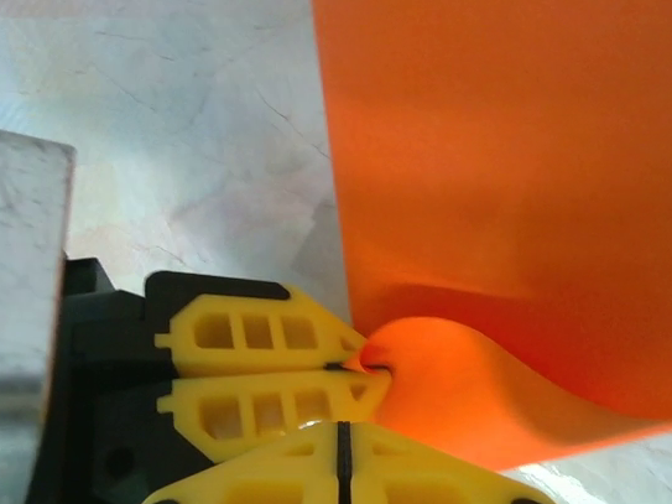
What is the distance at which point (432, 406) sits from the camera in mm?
126

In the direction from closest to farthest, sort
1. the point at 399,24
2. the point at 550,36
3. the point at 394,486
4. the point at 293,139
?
the point at 394,486, the point at 550,36, the point at 399,24, the point at 293,139

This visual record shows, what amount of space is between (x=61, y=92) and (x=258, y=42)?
186 mm

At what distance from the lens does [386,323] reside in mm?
139

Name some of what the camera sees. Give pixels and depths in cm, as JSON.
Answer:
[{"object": "paper", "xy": [542, 150], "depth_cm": 9.5}]

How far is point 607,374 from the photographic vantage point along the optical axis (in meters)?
0.10

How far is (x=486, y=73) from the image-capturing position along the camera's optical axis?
0.322 ft

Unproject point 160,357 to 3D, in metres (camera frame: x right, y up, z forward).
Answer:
(-0.040, -0.024, 0.110)

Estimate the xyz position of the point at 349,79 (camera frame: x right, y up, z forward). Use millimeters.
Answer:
(3, 43, 124)

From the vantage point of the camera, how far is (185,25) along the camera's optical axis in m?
0.17

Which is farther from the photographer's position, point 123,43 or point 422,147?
point 123,43

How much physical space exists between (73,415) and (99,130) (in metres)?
0.19

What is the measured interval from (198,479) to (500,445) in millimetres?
76

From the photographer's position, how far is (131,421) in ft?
0.34

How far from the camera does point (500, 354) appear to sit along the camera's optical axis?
11.1cm

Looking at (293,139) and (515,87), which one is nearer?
(515,87)

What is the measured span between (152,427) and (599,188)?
0.10m

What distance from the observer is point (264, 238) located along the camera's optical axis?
17.3cm
